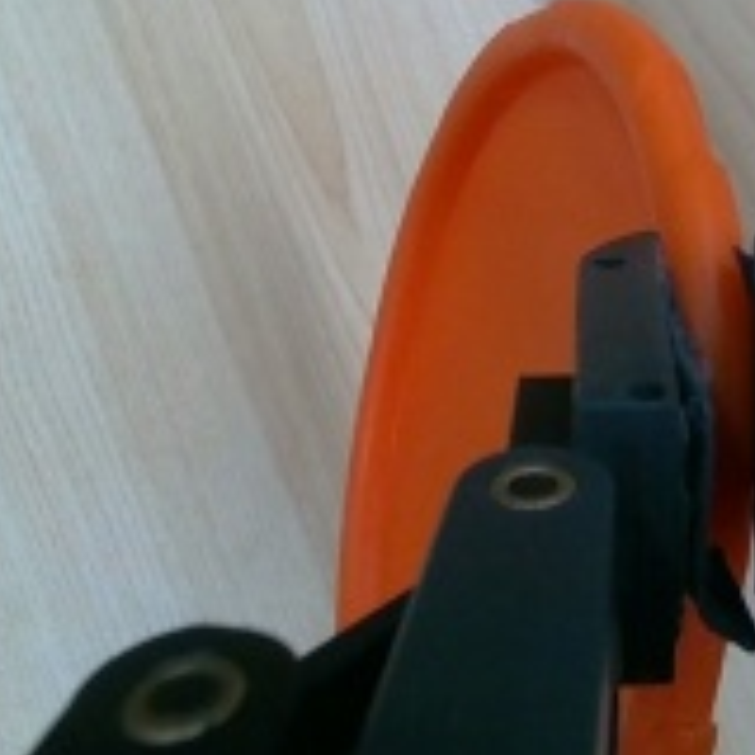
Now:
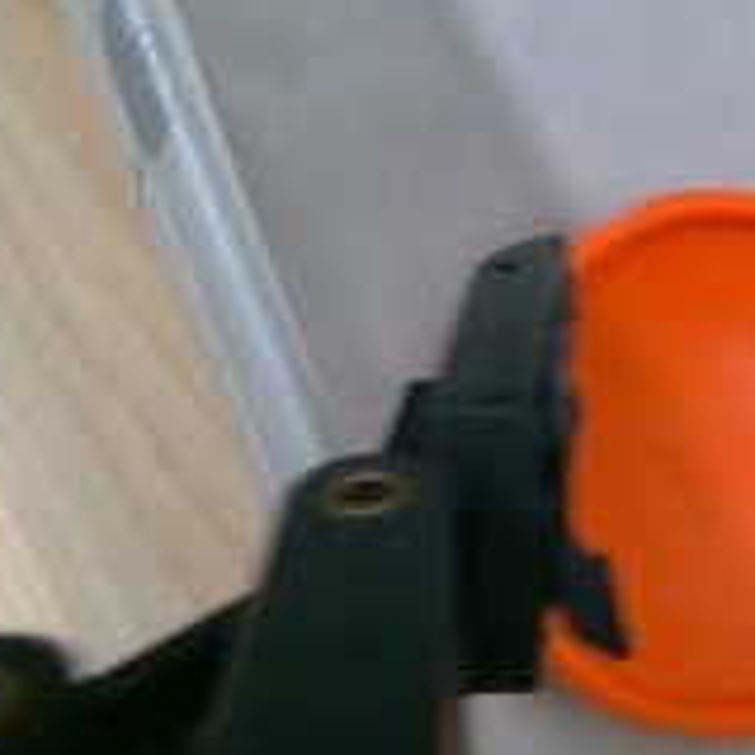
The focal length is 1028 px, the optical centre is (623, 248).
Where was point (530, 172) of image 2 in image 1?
out of view
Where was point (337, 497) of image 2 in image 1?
on the gripper
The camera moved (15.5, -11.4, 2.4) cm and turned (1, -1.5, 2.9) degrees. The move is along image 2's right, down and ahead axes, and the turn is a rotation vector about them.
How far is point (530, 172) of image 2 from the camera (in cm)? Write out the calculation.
In image 1: out of view, so can't triangulate
Depth by eye ≈ 32.0 cm
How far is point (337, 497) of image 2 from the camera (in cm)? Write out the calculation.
In image 1: it moves with the camera, so can't triangulate
Depth by eye ≈ 7.0 cm
